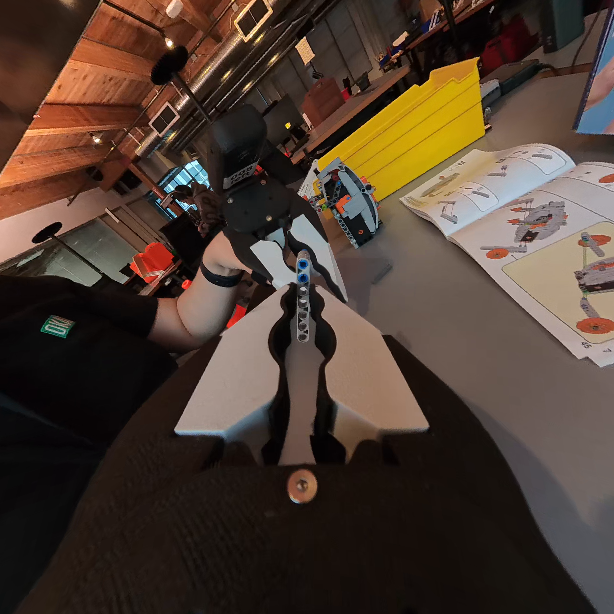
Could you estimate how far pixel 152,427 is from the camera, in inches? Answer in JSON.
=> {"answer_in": 2.5}
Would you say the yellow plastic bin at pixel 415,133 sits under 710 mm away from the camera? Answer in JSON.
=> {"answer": true}
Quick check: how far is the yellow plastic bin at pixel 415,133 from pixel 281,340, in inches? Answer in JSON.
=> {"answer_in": 18.1}
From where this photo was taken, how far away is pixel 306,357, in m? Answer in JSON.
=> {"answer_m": 0.298}
